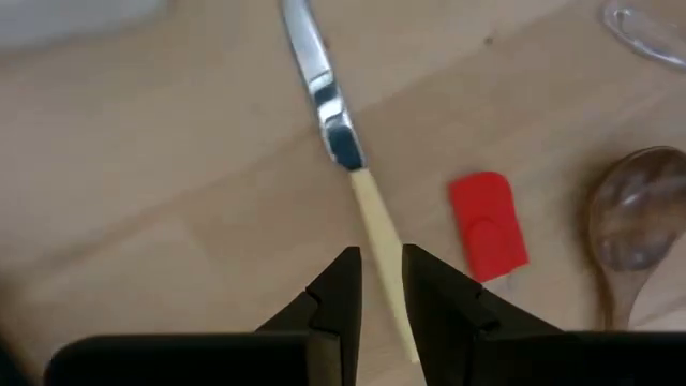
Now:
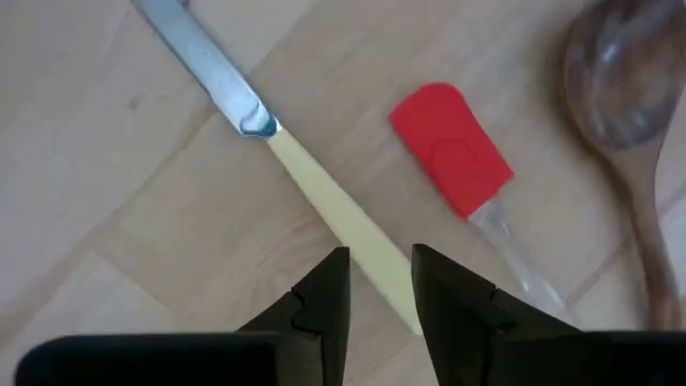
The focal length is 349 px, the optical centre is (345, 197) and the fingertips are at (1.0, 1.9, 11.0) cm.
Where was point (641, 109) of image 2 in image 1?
[642, 248]
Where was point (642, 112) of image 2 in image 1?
[642, 249]
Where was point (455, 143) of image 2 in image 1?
[492, 223]
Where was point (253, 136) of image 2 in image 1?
[340, 164]
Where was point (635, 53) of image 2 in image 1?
[649, 207]
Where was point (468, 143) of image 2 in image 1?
[502, 226]
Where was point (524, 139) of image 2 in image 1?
[546, 237]
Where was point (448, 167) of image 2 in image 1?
[481, 240]
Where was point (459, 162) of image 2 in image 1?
[490, 238]
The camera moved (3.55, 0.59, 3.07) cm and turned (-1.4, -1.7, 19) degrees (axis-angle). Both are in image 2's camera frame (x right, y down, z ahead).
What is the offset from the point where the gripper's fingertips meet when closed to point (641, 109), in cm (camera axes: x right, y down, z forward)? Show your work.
In image 1: (642, 248)
Lens distortion: small
With the camera's turn undone = (642, 248) rotated by (1.4, 1.7, -19) degrees = (659, 137)
Disparity in y = 137 - 109 = 28 px
Pixels from centre = 137 - 197 = -60 px
Depth = (focal length * move down - pixels from centre * move ahead) / disparity = (349 * 0.59 - (-60) * 3.07) / 28 = (205.91 - (-184.2)) / 28 = 390.11 / 28 = 13.9 cm
Right of the camera: about 12.0 cm
Down from the camera: about -3.5 cm
Offset = (right, down, depth) - fingertips = (12.0, -3.5, 13.9) - (1.0, 1.9, 11.0) = (11.0, -5.4, 2.9) cm
Between the fingers? no
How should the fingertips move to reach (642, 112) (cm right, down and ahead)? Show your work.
In image 1: (642, 249)
Lens distortion: small
With the camera's turn undone = (642, 249) rotated by (1.4, 1.7, -19) degrees = (660, 138)
Disparity in y = 138 - 112 = 26 px
Pixels from centre = 138 - 197 = -59 px
Depth = (focal length * move down - pixels from centre * move ahead) / disparity = (349 * 0.59 - (-59) * 3.07) / 26 = (205.91 - (-181.13)) / 26 = 387.04 / 26 = 14.9 cm
Right of the camera: about 12.9 cm
Down from the camera: about -3.7 cm
Offset = (right, down, depth) - fingertips = (12.9, -3.7, 14.9) - (1.0, 1.9, 11.0) = (11.9, -5.6, 3.9) cm
Between the fingers? no
